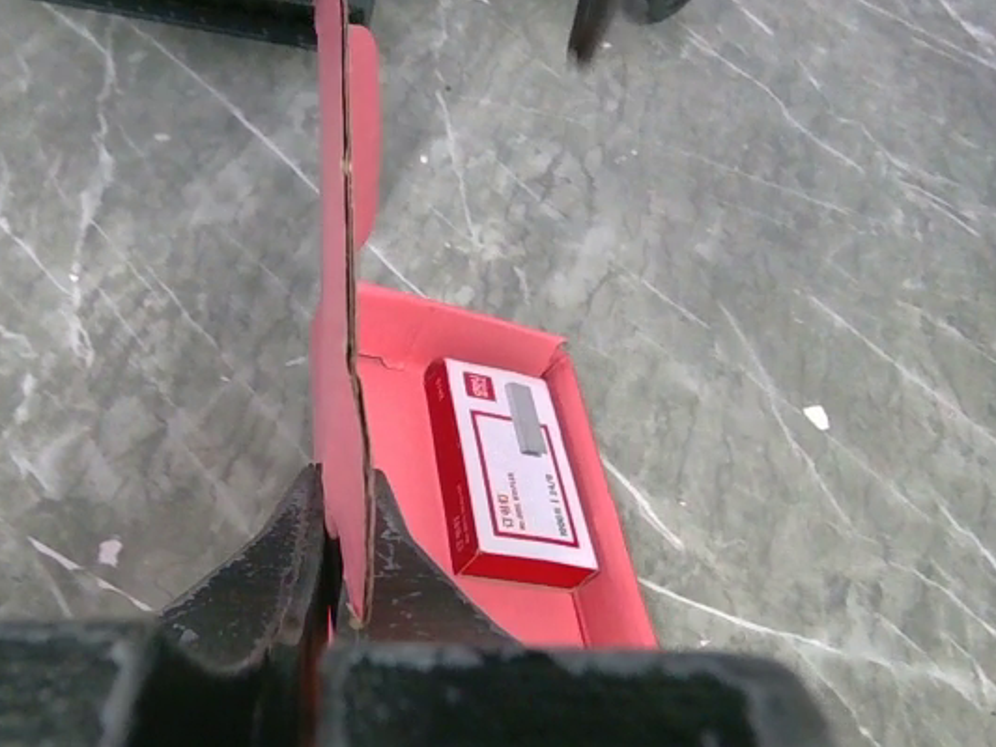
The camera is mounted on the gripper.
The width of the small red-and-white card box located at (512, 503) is 38 millimetres.
